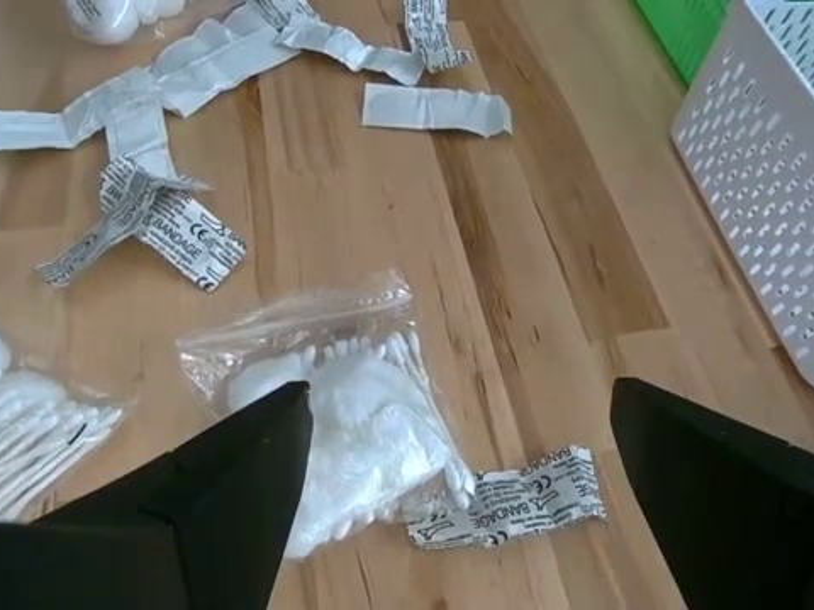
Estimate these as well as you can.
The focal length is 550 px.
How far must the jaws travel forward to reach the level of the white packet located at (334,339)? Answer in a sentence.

Along where the gripper points, the separation between its tips and the white packet located at (334,339) is 12.0 centimetres.

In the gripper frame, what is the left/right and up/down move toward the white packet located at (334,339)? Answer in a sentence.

The gripper should go 4.7 centimetres to the left and 4.1 centimetres down.

